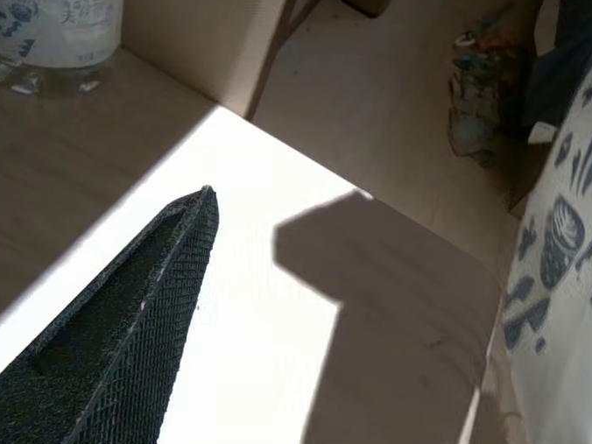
- Work out how far pixel <29, 186> is from the camera's viewpoint.
- 10.5in
- Looking at this photo, what's the depth of pixel <124, 26>?
- 12.7in
- Could you check which is nearer to the camera, pixel <409, 154> or pixel <314, 354>?
- pixel <314, 354>
- Need the farther of pixel <428, 328> and pixel <28, 285> from the camera.
- pixel <428, 328>
- What depth does the camera see pixel <10, 38> at?
- 10.5in
- How long would a straight line from pixel <314, 354> to pixel <428, 328> be?
- 2.5in
